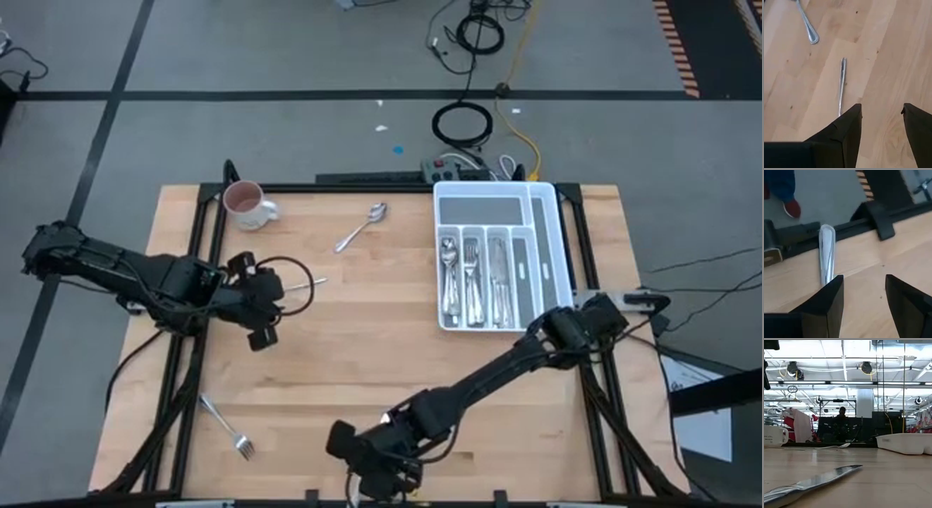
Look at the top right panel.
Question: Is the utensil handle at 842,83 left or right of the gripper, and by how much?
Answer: Left by 6.2cm

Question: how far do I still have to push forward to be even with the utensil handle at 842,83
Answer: 17.2cm

